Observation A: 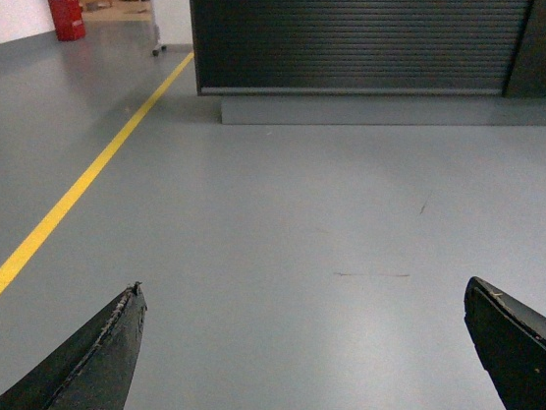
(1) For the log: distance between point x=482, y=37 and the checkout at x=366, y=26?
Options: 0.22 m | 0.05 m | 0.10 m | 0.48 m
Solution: 0.48 m
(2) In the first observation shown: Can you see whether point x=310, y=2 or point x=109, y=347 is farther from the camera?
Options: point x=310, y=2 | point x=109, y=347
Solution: point x=310, y=2
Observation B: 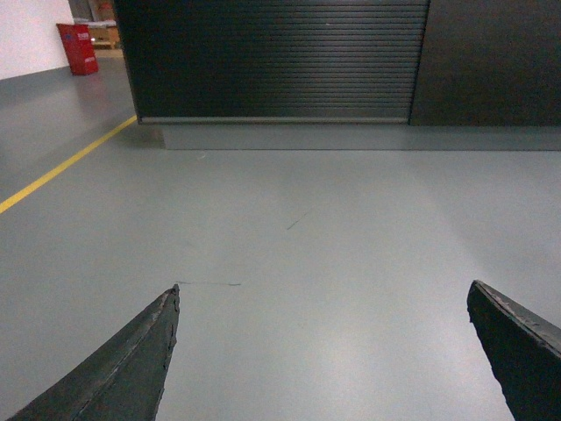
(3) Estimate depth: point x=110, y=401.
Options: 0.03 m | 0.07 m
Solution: 0.07 m
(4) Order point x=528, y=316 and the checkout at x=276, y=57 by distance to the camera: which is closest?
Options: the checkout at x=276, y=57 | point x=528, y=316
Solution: point x=528, y=316
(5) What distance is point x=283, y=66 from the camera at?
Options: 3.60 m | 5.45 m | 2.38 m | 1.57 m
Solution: 1.57 m
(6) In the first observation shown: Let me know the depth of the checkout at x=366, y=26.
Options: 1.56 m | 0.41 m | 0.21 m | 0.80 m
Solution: 1.56 m
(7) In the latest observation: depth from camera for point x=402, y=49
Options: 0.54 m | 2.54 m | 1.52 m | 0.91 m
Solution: 1.52 m
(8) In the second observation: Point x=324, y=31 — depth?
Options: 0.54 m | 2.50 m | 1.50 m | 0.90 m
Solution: 1.50 m
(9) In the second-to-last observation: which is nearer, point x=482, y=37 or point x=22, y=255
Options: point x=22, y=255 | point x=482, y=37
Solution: point x=22, y=255
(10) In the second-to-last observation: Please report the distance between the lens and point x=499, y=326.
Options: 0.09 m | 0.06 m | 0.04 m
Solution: 0.09 m
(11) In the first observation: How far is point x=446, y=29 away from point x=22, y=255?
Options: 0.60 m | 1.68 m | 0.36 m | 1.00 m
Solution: 1.68 m
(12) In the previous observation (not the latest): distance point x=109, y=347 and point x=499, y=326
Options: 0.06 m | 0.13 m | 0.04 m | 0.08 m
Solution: 0.08 m
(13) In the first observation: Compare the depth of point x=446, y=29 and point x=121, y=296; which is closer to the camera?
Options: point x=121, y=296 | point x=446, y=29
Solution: point x=121, y=296
